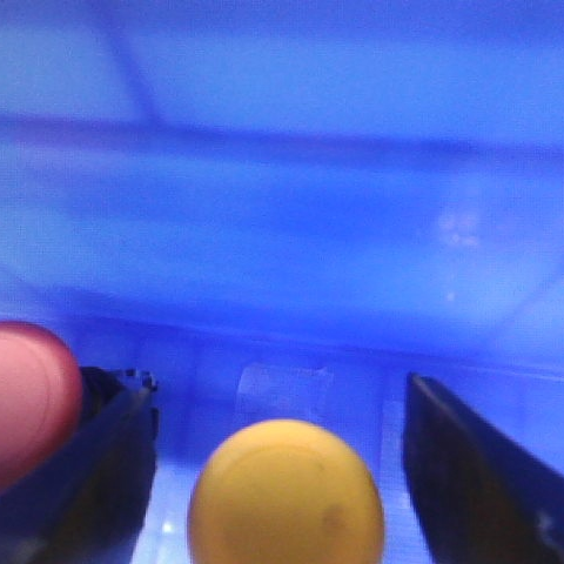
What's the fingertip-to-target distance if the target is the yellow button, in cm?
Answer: Approximately 1.3 cm.
